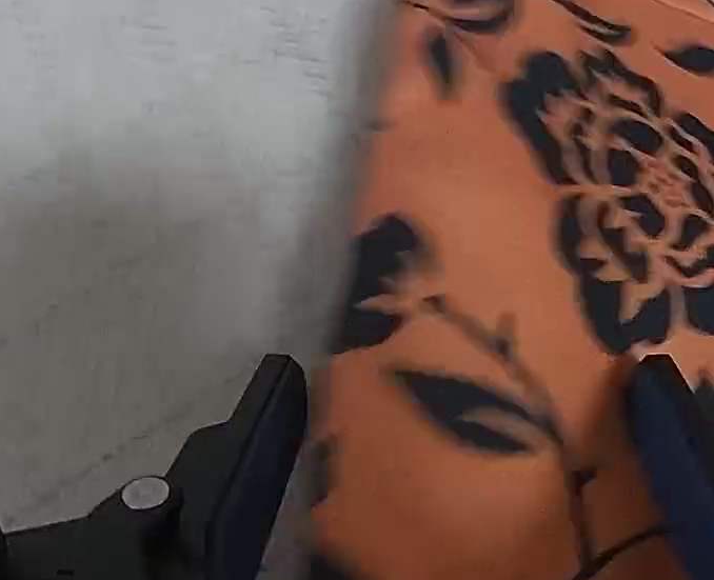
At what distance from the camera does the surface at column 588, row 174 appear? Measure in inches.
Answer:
4.8 inches.
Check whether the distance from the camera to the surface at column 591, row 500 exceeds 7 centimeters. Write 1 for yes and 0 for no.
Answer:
1
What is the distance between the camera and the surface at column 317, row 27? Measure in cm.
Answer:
Looks like 17.2 centimeters.
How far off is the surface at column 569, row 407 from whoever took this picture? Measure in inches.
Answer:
Around 4.0 inches.
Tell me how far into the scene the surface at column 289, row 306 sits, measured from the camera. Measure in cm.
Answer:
About 14.3 centimeters.
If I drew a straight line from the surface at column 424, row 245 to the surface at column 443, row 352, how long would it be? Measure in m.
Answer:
~0.019 meters
